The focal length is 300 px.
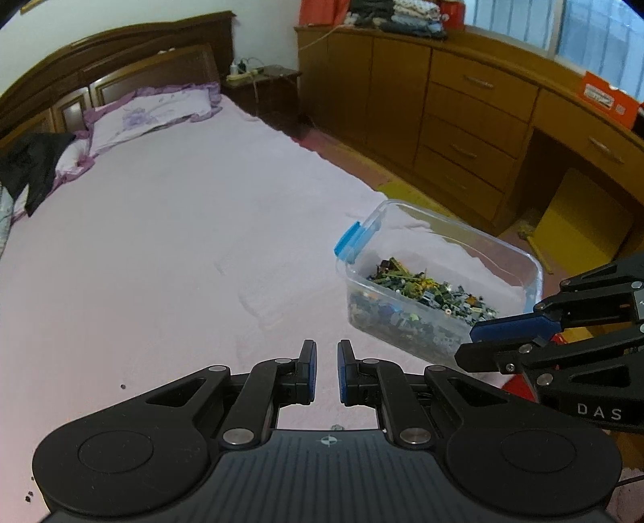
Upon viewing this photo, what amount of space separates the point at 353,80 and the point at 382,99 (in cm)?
24.4

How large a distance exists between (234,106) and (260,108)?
0.254m

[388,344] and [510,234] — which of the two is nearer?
[388,344]

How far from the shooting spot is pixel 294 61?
1718mm

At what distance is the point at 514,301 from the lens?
0.464m

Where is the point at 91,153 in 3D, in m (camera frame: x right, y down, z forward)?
(-1.134, -0.584, 1.010)

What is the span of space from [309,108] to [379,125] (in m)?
0.720

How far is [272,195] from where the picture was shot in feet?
2.290

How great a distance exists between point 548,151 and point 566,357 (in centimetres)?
137.0

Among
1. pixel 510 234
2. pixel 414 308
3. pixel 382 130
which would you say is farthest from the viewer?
pixel 382 130

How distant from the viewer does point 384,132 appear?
1.489m

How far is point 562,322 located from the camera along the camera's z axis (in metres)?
0.125

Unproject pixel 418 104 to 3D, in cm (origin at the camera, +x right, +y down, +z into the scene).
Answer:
(41.7, -79.9, 120.2)

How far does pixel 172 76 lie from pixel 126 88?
274 mm

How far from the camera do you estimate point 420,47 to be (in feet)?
3.275

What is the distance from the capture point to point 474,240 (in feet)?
1.378

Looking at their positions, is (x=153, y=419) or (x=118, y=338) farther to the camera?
(x=118, y=338)

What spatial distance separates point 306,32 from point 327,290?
191.7 cm

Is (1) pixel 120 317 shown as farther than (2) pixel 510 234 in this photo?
No

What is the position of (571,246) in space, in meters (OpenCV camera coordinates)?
(1.186, -0.141, 1.113)

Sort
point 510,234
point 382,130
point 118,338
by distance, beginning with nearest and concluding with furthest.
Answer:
point 118,338 → point 510,234 → point 382,130

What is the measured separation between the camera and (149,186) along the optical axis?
0.766 metres

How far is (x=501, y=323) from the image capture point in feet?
0.490
